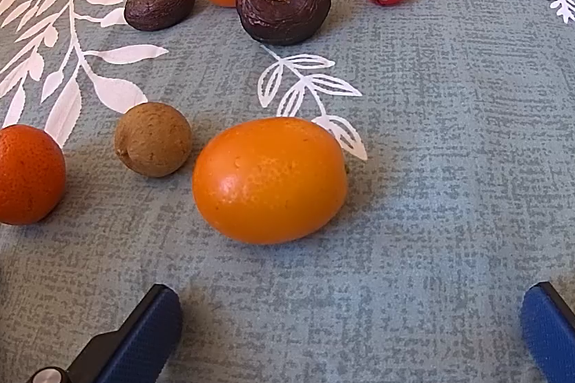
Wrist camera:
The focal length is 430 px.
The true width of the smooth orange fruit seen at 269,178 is 0.04 metres.
